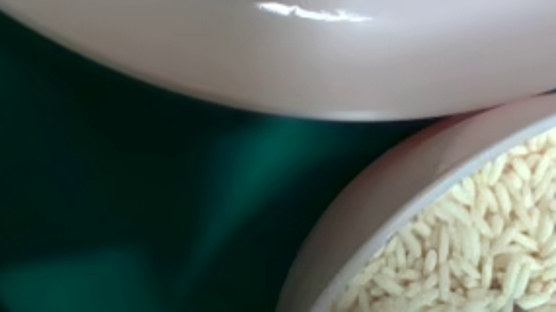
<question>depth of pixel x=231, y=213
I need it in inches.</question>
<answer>4.7</answer>
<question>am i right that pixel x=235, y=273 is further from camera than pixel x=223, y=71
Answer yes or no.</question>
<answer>Yes</answer>
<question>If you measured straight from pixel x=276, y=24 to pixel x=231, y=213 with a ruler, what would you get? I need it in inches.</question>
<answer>1.4</answer>
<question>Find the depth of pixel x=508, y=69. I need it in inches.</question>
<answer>3.9</answer>
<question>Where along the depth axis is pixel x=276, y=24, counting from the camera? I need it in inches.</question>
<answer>4.1</answer>
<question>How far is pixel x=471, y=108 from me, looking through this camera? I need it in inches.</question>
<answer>3.8</answer>
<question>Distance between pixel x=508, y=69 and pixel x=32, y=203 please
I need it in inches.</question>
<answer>3.3</answer>
